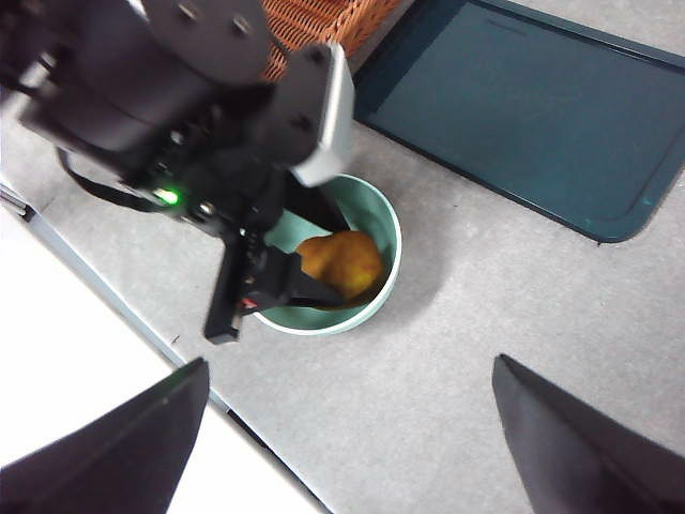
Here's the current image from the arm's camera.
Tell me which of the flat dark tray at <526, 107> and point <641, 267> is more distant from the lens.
the flat dark tray at <526, 107>
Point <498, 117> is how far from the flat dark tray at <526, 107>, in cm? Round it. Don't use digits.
two centimetres
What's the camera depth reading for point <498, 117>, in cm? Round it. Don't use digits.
thirty-nine centimetres
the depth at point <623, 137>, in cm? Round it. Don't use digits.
thirty-six centimetres
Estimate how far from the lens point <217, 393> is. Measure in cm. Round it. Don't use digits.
thirty-seven centimetres
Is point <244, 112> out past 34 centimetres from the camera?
no
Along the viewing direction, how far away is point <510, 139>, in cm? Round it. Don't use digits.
thirty-eight centimetres
